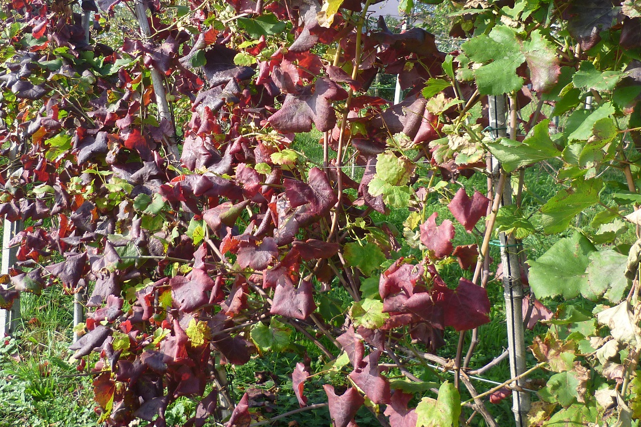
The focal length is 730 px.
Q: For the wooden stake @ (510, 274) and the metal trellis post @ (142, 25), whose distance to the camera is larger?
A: the metal trellis post
